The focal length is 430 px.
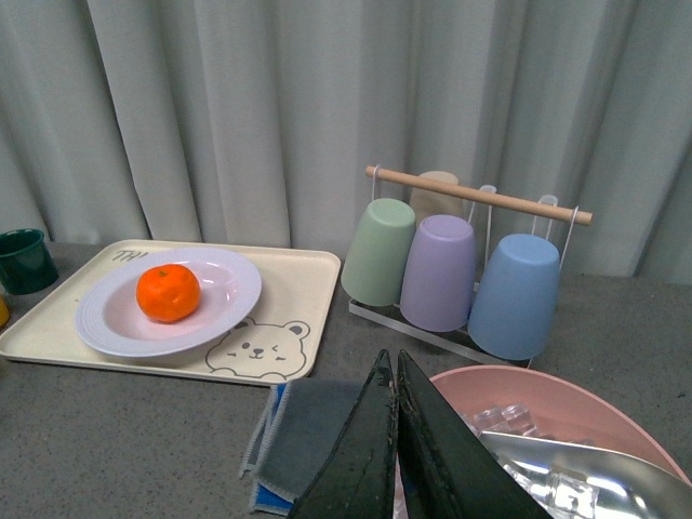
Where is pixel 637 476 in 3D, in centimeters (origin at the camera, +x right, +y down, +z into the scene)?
(18.3, 13.3, 26.8)

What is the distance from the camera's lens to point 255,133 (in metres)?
0.575

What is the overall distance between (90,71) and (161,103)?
0.099 metres

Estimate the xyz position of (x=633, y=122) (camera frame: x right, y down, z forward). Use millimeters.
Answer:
(376, -187, 560)

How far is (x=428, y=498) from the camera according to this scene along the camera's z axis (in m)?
0.070

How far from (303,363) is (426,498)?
0.427 metres

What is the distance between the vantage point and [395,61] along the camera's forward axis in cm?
52.7

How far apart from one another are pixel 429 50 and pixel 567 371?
0.421m

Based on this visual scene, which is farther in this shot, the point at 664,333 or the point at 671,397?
the point at 664,333

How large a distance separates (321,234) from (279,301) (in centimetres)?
14.3

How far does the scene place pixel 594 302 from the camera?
23.19 inches

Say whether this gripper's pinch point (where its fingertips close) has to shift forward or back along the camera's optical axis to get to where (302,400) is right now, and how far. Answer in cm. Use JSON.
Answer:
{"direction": "forward", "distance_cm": 31.8}

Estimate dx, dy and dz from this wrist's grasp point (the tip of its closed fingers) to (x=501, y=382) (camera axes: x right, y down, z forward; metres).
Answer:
(0.118, 0.073, 0.250)

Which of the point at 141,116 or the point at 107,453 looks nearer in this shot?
the point at 107,453

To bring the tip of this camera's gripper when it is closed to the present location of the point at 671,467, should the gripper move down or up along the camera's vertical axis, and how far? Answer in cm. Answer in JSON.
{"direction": "down", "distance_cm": 10.7}

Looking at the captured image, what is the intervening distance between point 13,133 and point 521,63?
0.742m

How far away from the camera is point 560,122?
0.546 metres

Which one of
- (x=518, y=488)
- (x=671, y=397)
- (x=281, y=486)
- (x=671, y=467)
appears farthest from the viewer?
(x=671, y=397)

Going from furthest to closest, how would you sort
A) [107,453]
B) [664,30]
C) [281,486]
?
[664,30], [107,453], [281,486]

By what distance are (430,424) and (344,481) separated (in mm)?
19

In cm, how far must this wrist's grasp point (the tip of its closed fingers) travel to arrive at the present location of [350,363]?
40.2

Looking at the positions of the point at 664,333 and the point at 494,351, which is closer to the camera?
the point at 494,351

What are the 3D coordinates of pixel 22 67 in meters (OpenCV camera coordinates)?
(-0.438, -0.267, 0.577)

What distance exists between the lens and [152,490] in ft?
1.191

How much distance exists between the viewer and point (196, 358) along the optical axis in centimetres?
49.6

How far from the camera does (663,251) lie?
2.114 feet

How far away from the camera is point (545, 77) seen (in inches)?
21.39
